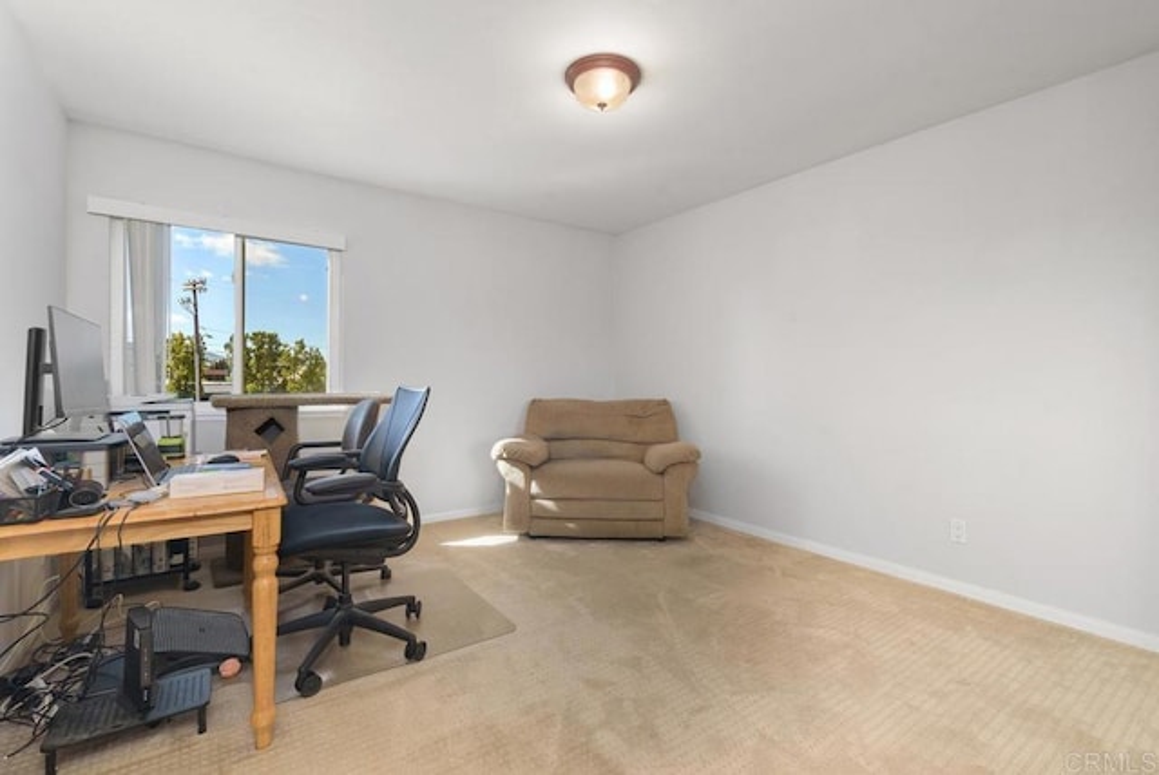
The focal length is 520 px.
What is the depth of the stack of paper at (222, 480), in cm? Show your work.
Edges: (167, 484), (265, 476)
Real size ≈ 30.2 cm
Size in pixels = √((265 - 167)² + (484 - 476)²) = 98 px
Distance from the camera = focal length × real size / size in pixels = 520 × 30.2 / 98 = 160.2 cm
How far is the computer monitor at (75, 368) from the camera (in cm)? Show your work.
Edges: (71, 312), (80, 417)
Real size ≈ 36.7 cm
Size in pixels = √((80 - 71)² + (417 - 312)²) = 105 px
Distance from the camera = focal length × real size / size in pixels = 520 × 36.7 / 105 = 181.8 cm
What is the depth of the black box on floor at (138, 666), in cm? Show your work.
Edges: (142, 605), (139, 713)
Real size ≈ 32.6 cm
Size in pixels = √((142 - 139)² + (713 - 605)²) = 108 px
Distance from the camera = focal length × real size / size in pixels = 520 × 32.6 / 108 = 157.0 cm
